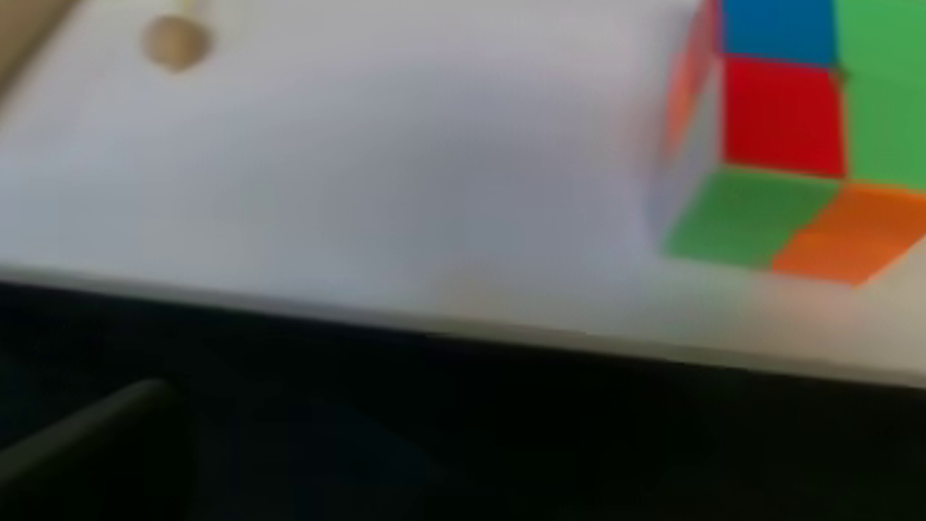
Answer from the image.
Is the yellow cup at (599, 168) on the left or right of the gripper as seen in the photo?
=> This photo doesn't show any yellow cup.
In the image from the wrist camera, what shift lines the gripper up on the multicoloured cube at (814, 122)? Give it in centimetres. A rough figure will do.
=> Right: 4 cm, up: 0 cm
